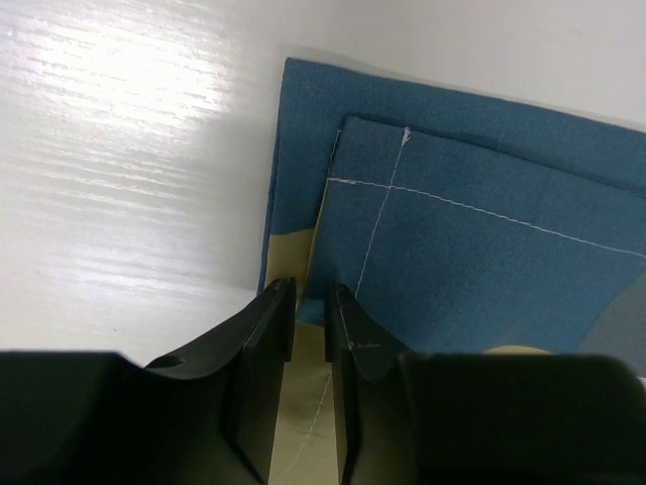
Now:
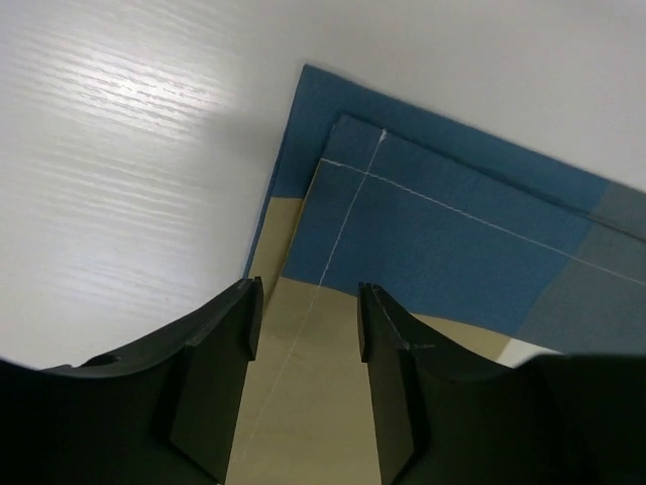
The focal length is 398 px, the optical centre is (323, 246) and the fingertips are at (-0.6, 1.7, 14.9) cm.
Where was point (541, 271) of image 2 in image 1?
[615, 280]
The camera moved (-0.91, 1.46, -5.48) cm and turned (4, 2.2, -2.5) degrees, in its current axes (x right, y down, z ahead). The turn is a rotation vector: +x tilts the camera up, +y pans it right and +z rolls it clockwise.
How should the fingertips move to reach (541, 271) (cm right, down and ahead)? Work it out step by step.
Match in image 1: (615, 280)
Lens distortion: small
With the camera's turn undone = (615, 280) rotated by (-4, -2.2, 2.5) degrees = (592, 319)
Shift in x = 592 - 541 = 51 px
Pixels from centre = 592 - 323 = 269 px
Depth = (focal length × move right - pixels from centre × move ahead) / shift = (398 × (-0.91) - 269 × (-5.48)) / 51 = (-362.18 - (-1474.12)) / 51 = 1111.94 / 51 = 21.8 cm
Right of the camera ≈ 12.1 cm
Down from the camera ≈ 1.4 cm
Offset = (right, down, depth) - fingertips = (12.1, 1.4, 21.8) - (-0.6, 1.7, 14.9) = (12.7, -0.3, 6.9) cm
If I closed now, would that point be between the fingertips? no
